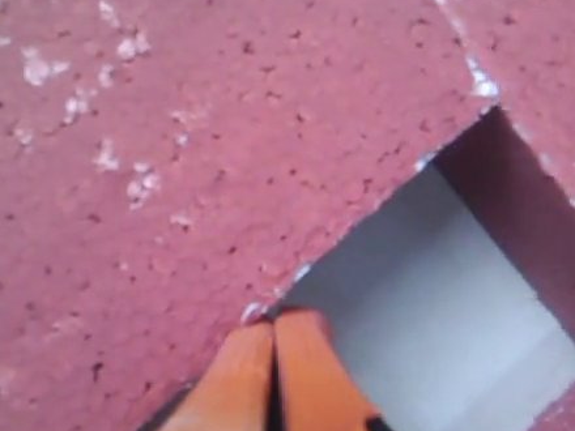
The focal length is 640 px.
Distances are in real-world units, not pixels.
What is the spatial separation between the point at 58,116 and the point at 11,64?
0.48 inches

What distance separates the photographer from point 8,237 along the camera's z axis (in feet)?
0.372

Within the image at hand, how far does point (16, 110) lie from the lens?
0.114 meters

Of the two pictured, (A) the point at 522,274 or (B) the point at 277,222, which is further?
(A) the point at 522,274

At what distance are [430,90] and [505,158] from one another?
0.093 ft

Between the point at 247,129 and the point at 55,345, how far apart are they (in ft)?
0.167

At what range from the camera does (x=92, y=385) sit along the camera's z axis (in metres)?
0.115

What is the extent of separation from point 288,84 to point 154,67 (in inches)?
0.96

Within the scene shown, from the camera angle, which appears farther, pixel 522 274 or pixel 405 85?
pixel 522 274

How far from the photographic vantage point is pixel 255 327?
0.107 metres

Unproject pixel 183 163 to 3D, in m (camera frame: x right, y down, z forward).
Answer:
(-0.019, -0.009, 0.116)

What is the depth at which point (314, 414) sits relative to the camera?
0.269 feet

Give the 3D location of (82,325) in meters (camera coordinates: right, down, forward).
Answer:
(-0.036, 0.019, 0.115)

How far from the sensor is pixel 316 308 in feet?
0.564

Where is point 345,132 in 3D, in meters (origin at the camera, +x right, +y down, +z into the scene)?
(0.011, -0.015, 0.119)

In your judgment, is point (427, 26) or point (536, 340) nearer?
point (427, 26)

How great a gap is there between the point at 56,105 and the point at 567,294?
0.413 feet

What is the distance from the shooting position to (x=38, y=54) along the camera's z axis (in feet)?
0.374

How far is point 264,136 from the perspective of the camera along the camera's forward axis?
0.386 feet

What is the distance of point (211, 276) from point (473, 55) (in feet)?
0.218

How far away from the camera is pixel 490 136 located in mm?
138
